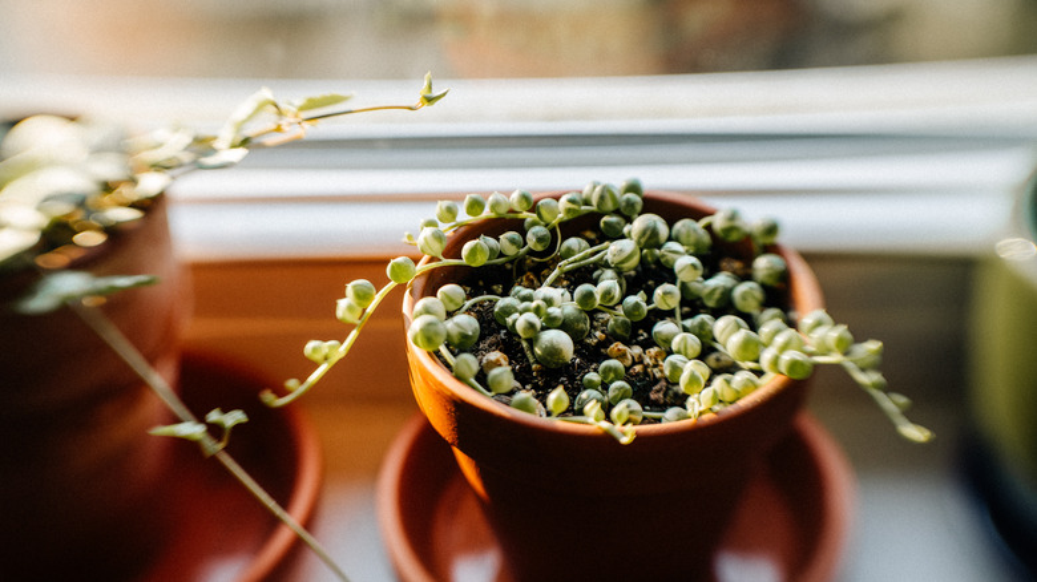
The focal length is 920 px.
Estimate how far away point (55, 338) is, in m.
0.212
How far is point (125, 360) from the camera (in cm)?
22.9
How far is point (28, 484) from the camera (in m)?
0.233
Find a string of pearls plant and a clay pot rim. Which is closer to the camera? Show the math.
String of pearls plant: at (609, 307), depth ≈ 23.6 cm
Clay pot rim: at (662, 429), depth ≈ 19.4 cm
Comparison: 19.4 < 23.6
Answer: clay pot rim
